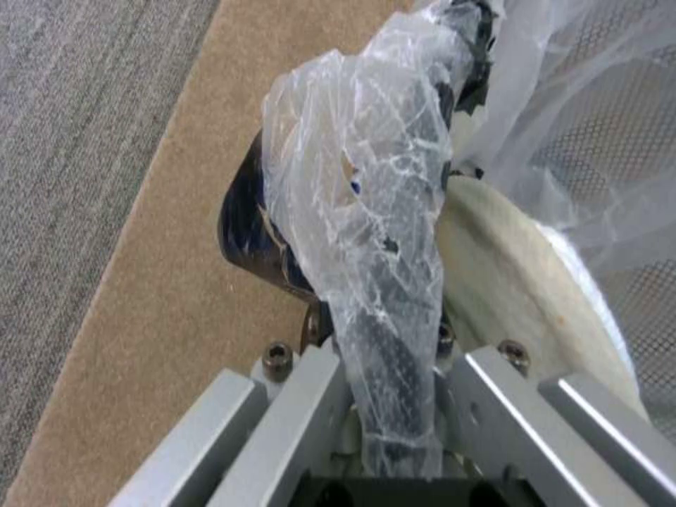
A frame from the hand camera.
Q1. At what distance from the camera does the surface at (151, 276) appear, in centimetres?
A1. 43.6

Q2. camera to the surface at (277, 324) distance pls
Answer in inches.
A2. 17.6

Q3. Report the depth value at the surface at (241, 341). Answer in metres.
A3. 0.433

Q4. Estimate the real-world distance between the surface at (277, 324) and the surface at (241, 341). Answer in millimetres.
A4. 48

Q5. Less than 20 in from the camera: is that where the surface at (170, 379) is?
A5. yep

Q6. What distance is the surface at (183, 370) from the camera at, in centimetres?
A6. 41.4

